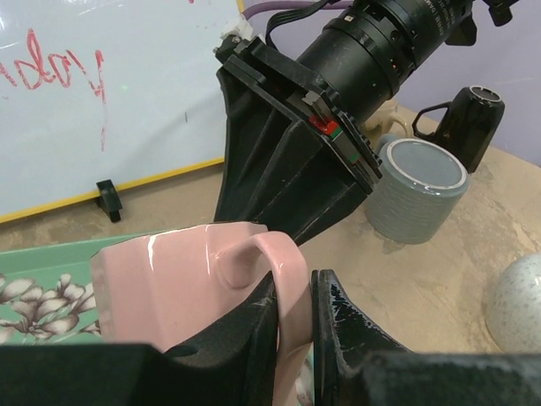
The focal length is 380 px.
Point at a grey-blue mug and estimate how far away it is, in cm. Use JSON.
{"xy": [423, 185], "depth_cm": 38.3}
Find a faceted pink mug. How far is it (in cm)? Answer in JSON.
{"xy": [174, 277], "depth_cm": 14.5}
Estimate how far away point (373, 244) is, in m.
0.427
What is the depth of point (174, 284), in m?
0.145
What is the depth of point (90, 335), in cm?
28.4
